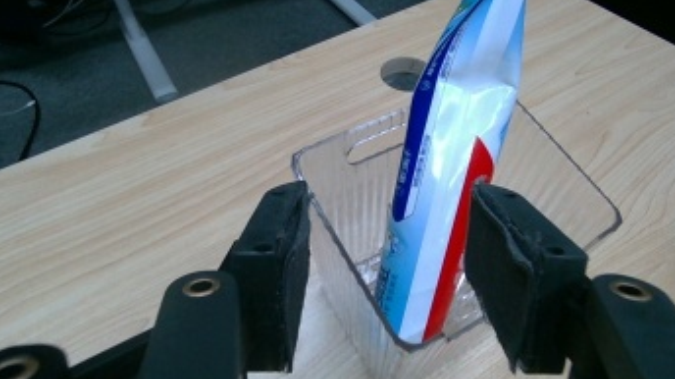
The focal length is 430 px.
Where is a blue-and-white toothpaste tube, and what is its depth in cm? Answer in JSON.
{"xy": [464, 99], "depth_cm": 17.8}
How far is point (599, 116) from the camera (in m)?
0.359
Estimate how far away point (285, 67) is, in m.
0.391
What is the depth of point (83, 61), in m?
1.367
